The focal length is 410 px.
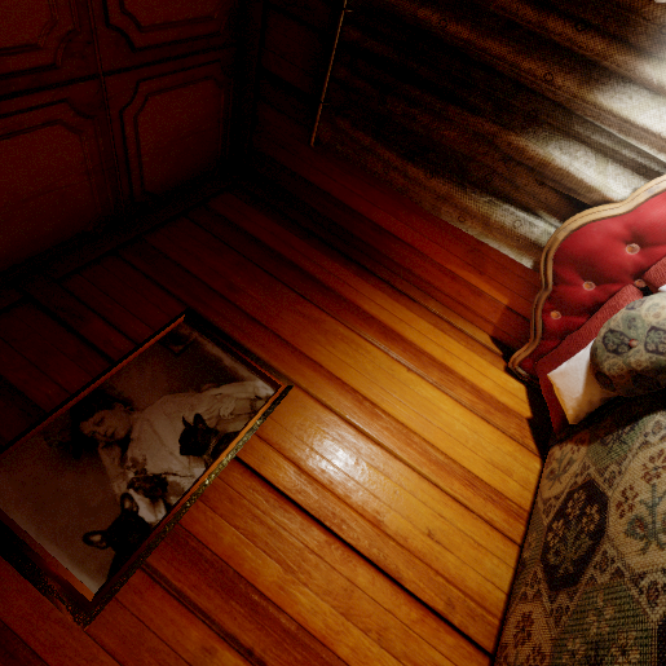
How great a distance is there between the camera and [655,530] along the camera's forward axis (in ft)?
3.60

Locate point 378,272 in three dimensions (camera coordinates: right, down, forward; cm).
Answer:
(28, -38, 251)

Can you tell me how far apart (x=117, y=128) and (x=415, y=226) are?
1.52 m

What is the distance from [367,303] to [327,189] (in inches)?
28.5

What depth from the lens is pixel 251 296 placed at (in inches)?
84.9

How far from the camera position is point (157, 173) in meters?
2.20

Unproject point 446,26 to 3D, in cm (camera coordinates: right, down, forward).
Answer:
(44, -117, 152)

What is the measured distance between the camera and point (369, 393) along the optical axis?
6.57ft

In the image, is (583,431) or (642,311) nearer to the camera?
(642,311)

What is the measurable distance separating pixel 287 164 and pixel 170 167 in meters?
0.66

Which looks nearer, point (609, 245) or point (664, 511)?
point (664, 511)

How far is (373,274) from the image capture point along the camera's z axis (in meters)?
2.49

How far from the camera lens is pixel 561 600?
1290 millimetres

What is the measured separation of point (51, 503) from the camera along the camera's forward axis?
1.43 m

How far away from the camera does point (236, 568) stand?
1.47 m

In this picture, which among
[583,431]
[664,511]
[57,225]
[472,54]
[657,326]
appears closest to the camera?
[664,511]

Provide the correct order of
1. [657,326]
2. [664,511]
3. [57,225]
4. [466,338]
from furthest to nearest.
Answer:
[466,338], [57,225], [657,326], [664,511]

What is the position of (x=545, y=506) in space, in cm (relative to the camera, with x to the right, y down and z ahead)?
(87, 70, 170)

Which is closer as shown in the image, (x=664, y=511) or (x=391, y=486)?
(x=664, y=511)

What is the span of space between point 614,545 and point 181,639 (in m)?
1.33

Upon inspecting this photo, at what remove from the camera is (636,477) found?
1.26m

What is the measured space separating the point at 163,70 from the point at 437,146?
1.30m

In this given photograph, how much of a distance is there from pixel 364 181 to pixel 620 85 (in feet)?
3.95
